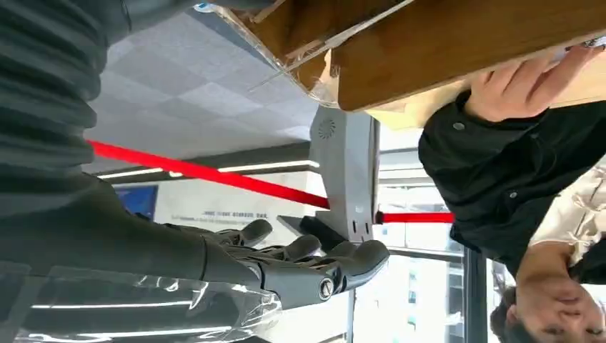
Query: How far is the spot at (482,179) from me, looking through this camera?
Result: The image puts the spot at (482,179) at a depth of 644 mm.
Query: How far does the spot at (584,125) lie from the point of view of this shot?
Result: The camera sees the spot at (584,125) at a depth of 555 mm.
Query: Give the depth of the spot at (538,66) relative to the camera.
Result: In this image, the depth of the spot at (538,66) is roughly 295 mm.
